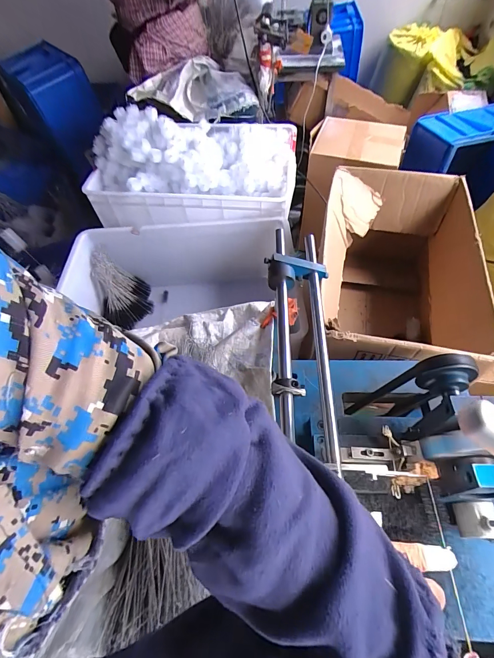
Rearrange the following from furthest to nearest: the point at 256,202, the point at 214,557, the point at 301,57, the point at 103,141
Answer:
1. the point at 301,57
2. the point at 103,141
3. the point at 256,202
4. the point at 214,557

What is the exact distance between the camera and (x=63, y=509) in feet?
0.711

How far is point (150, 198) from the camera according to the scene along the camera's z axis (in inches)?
37.35

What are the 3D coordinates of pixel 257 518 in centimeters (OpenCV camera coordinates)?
(0.6, 10.2, 17.6)

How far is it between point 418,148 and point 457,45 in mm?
998

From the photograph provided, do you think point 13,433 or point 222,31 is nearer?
point 13,433

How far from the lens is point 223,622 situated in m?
0.239

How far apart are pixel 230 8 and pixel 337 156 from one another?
0.730 meters

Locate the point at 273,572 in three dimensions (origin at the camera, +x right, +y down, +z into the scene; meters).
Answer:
(0.014, 0.130, 0.174)

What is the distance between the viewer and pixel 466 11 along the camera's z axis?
1.695 m

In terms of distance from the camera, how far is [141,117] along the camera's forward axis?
1011mm

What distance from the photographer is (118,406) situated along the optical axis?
6.70 inches

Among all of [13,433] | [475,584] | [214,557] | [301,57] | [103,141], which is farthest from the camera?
[301,57]

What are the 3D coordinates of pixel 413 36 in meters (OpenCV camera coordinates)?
(0.863, -1.523, 1.703)

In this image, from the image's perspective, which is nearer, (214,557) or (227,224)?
(214,557)

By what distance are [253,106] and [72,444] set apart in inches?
52.63

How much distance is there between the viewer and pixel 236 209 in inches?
36.91

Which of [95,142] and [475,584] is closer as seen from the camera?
[475,584]

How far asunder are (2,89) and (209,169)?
2.035 metres

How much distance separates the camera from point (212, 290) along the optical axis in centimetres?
117.6

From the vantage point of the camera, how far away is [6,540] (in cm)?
17.3

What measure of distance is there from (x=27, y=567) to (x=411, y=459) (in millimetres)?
340

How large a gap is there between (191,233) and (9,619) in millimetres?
911
